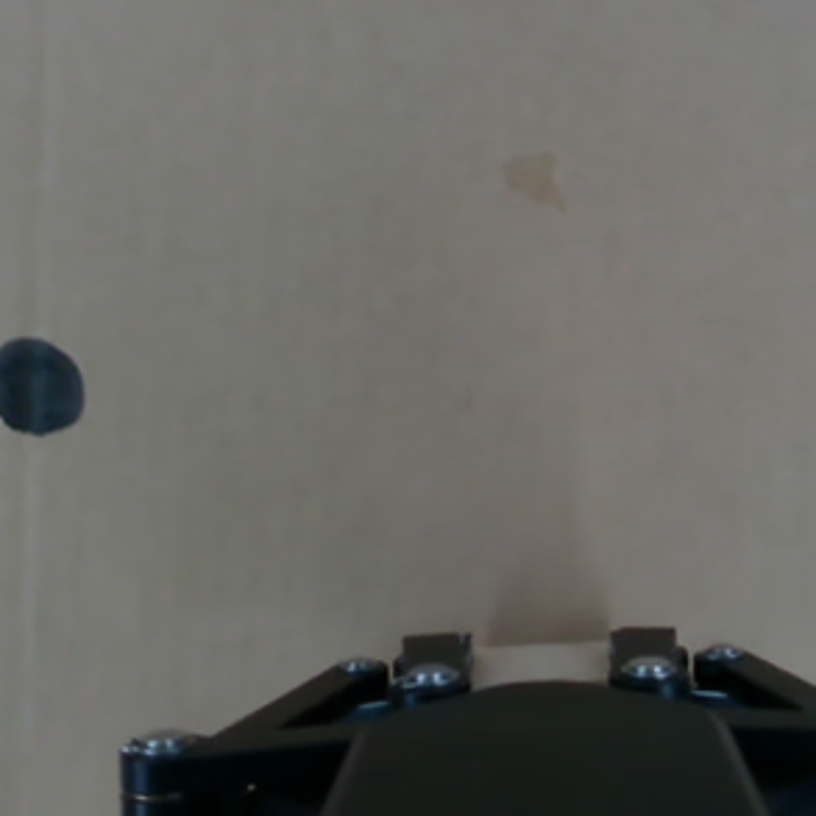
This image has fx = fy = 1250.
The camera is 28.8 cm above the table.
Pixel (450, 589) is 0.0 cm above the table.
